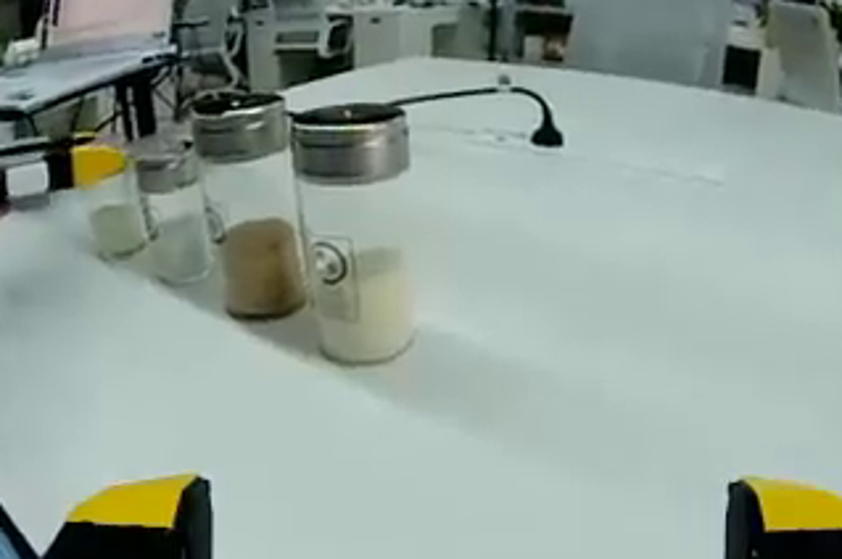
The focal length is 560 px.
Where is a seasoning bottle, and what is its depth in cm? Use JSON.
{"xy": [352, 146], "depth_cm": 23.4}
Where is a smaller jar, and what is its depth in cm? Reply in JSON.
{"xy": [180, 257], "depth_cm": 34.5}
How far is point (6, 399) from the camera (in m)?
0.223
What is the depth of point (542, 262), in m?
0.384
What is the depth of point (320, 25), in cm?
360.8
